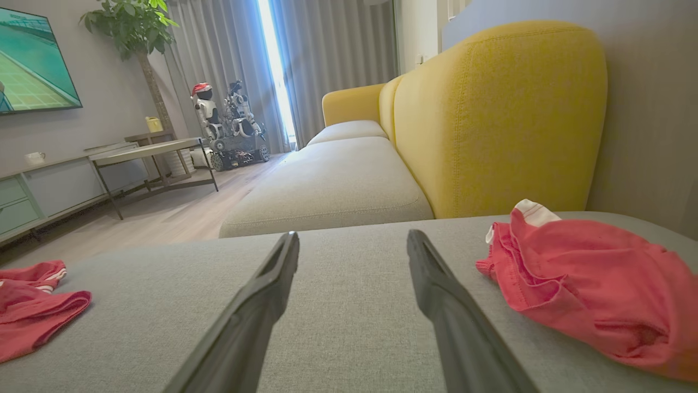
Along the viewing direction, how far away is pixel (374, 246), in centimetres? 38.0 centimetres
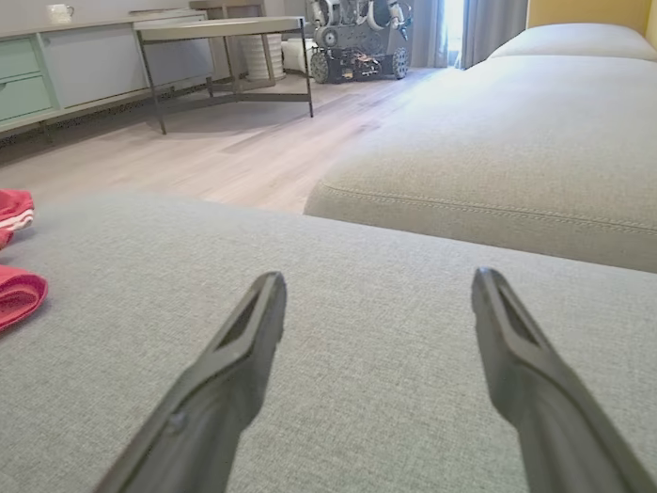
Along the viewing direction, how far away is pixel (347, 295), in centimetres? 28.7 centimetres
